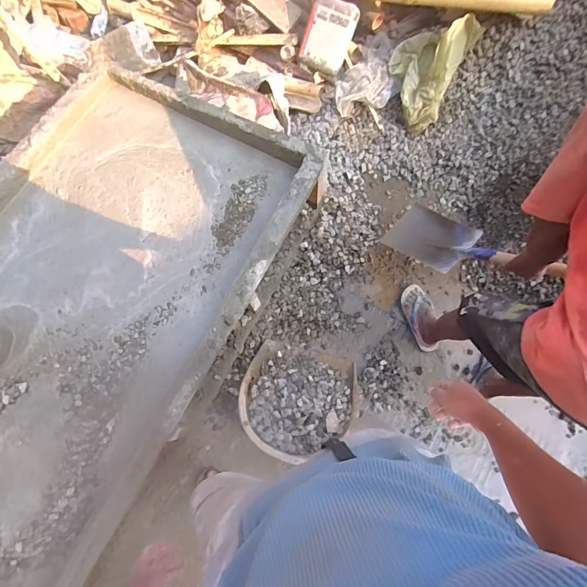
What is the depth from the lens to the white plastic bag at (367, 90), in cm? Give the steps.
Edge pixels: (339, 113), (397, 79)
Real size parallel to the image plane ~ 28.3 cm
Size in the image = sqrt((397 - 339)**2 + (113 - 79)**2) = 67 px
Focal length ~ 370 px
Distance = focal length * real size / size in the image = 370 * 28.3 / 67 = 156.3 cm
